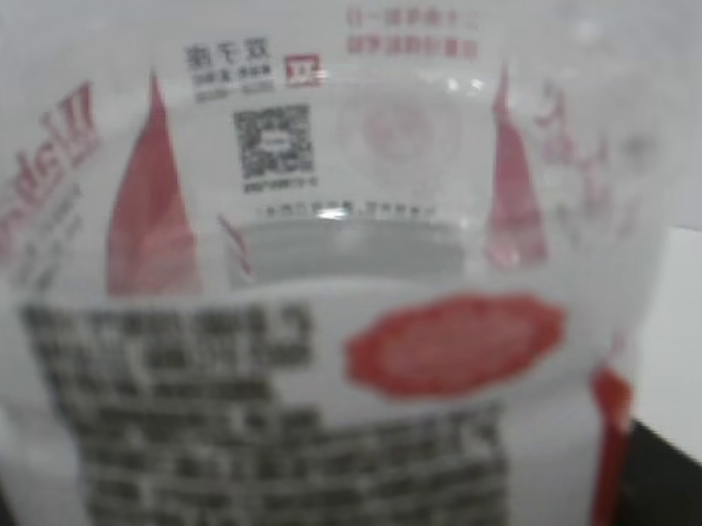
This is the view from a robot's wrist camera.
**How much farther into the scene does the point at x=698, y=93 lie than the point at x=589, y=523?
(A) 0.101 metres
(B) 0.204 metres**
B

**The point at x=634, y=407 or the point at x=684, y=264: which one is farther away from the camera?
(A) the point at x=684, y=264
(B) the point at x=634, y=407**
A

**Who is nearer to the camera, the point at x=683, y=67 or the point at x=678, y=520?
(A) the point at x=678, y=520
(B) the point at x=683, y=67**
A

